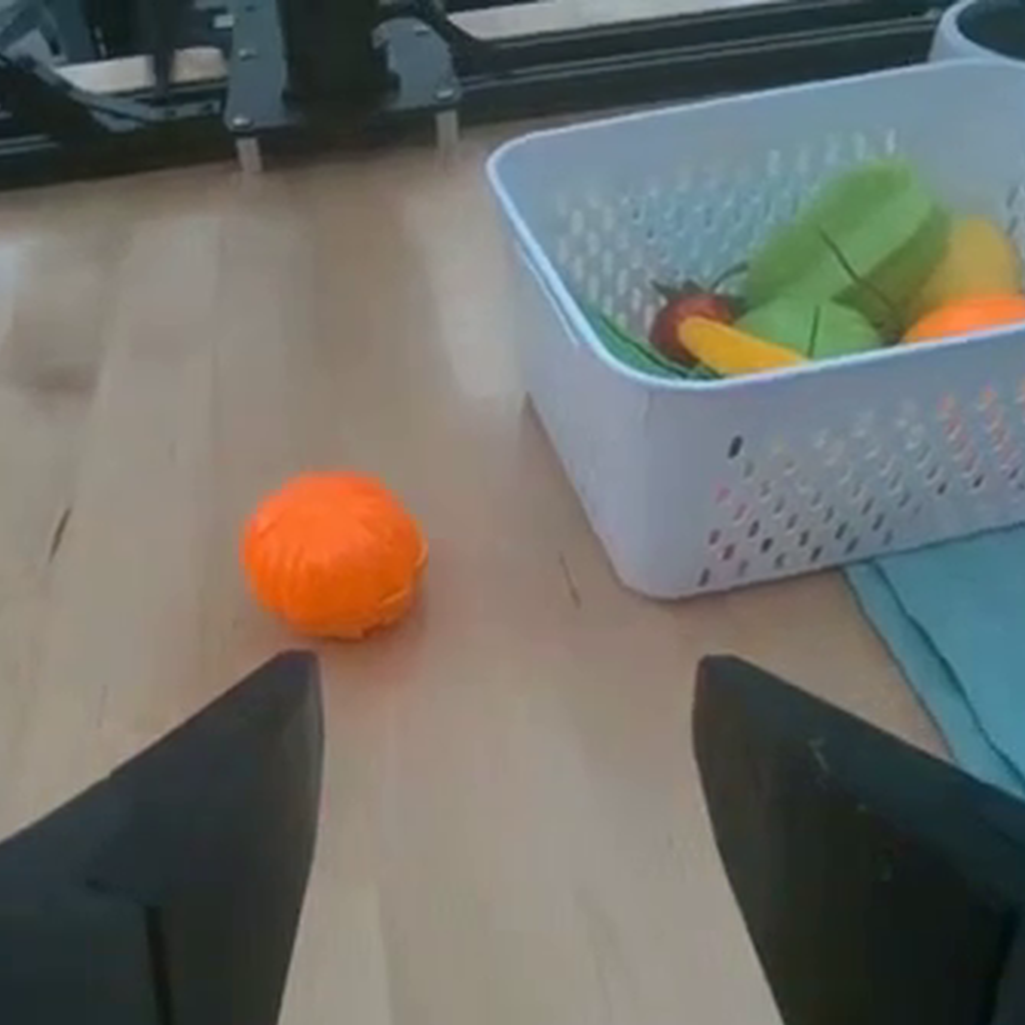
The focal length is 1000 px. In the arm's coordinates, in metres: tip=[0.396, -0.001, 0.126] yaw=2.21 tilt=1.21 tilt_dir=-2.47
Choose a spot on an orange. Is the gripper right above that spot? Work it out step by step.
Orange: pixel (338, 552)
Spot straight below the gripper: below the image
Offset right in the image ~ -0.045 m
Offset up in the image ~ 0.137 m
Image right, in the arm's axes = (cos(yaw), sin(yaw)) = (cos(2.21), sin(2.21)) = (-0.597, 0.803)
Image up, in the arm's axes = (-sin(yaw), cos(yaw)) = (-0.803, -0.597)
Move = offset right * image right + offset up * image up = -0.045 * (-0.597, 0.803) + 0.137 * (-0.803, -0.597) = (-0.083, -0.118) m
Goal = tip + move = (0.396, -0.001) + (-0.083, -0.118) = (0.313, -0.119) m
Distance to move = sqrt((-0.083)**2 + (-0.118)**2) = 0.144 m
Lined up (within 0.02 m)? 0.144 >= 0.02, so no
